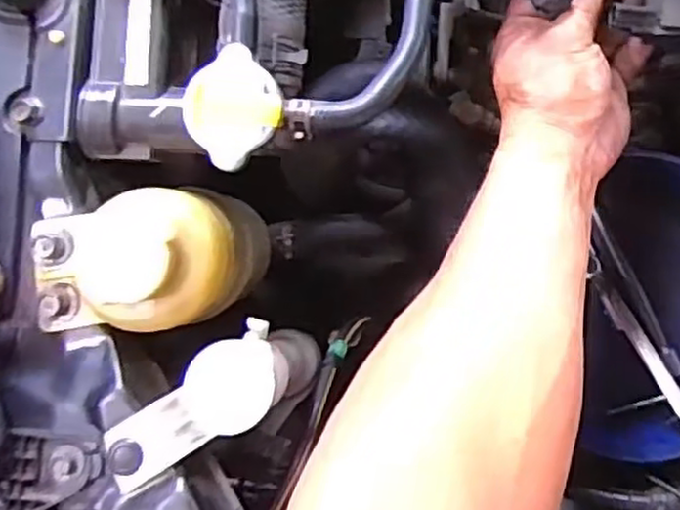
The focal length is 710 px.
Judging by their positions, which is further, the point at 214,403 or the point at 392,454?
the point at 214,403

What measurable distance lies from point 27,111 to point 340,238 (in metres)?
0.202

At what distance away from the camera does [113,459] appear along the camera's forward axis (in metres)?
0.395

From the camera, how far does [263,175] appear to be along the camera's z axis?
1.633 feet

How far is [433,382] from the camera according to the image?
0.327m

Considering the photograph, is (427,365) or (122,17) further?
(122,17)

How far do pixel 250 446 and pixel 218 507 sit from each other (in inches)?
5.22

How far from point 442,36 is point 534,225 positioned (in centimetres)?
25.7

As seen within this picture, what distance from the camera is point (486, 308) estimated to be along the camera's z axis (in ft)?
1.106

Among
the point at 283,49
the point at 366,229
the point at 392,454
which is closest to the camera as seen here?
the point at 392,454

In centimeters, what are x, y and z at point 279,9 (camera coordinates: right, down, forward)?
(-3.0, -13.0, 36.8)

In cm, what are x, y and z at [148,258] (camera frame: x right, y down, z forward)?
(-8.8, -0.2, 36.9)

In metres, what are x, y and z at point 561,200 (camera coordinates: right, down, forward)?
(0.117, -0.029, 0.360)

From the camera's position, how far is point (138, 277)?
1.216 feet

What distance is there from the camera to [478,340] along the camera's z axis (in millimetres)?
331

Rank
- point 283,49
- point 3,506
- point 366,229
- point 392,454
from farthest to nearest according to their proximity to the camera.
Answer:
point 366,229
point 3,506
point 283,49
point 392,454

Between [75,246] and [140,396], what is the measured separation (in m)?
0.083

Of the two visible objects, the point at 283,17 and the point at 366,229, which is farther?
the point at 366,229

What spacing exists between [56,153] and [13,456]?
0.495 ft

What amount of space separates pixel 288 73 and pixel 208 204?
3.18 inches

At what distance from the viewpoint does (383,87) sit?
1.155 feet

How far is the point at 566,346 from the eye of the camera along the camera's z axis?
33.2cm

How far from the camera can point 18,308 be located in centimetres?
41.7
